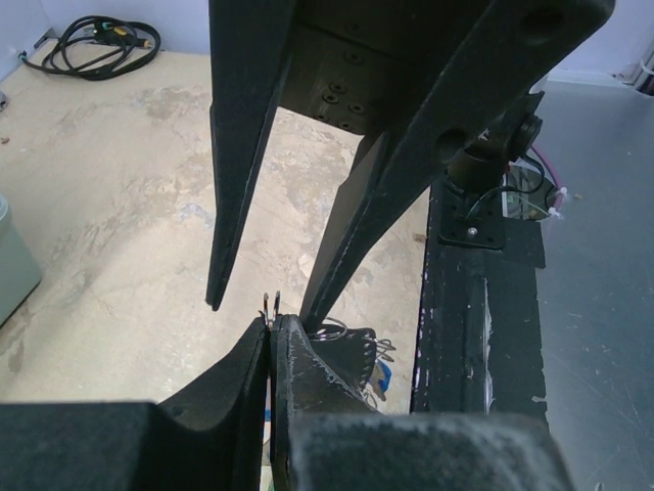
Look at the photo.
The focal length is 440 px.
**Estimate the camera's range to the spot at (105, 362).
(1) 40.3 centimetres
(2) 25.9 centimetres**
1

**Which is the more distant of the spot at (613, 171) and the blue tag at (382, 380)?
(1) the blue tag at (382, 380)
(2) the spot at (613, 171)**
2

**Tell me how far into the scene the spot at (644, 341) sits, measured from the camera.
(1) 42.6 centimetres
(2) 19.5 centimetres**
1

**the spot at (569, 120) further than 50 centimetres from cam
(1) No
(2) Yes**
2

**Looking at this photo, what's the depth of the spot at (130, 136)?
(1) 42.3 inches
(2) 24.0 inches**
2

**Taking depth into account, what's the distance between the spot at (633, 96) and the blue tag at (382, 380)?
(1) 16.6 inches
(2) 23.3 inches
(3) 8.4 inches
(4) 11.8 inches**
2

